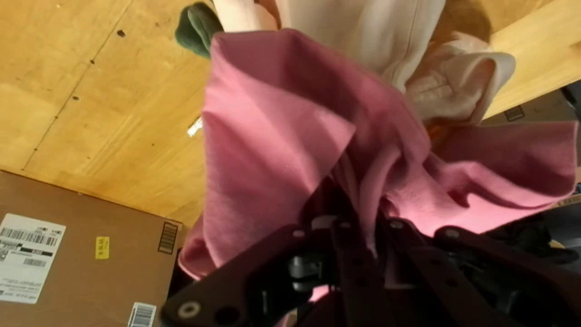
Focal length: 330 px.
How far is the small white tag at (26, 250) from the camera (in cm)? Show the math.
Real size ≈ 15.0 cm
Endpoints: (15, 301), (34, 219)
Apparent size = √((34 − 15)² + (301 − 219)²) = 84 px
Depth = focal length × real size ÷ apparent size = 330 × 15.0 ÷ 84 = 58.9 cm
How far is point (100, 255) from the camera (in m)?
0.71
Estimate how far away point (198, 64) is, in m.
0.43
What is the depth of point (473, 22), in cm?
38.2
